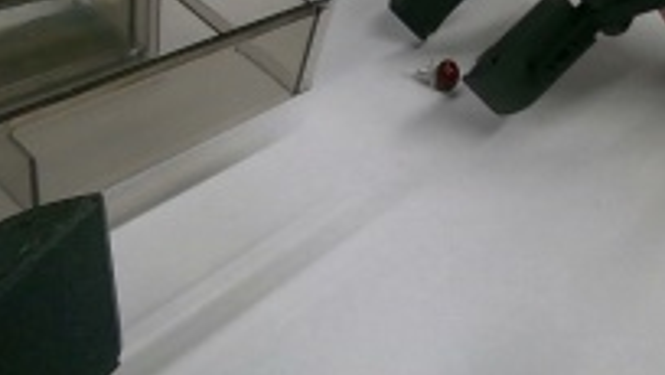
- How much distance separates the camera from pixel 278,249, in centimeters? No need to be exact. Spell it out.
- Twenty centimetres.
- Which one is more distant from the lens: pixel 184,115 or pixel 30,27?
- Pixel 30,27.
- How do pixel 562,184 and pixel 203,353 compare, which is closer to the camera?
- Pixel 203,353.
- What depth would a depth sensor at the camera report for pixel 262,203, in centimeters? No need to be exact. Spell it out.
- Twenty-one centimetres.
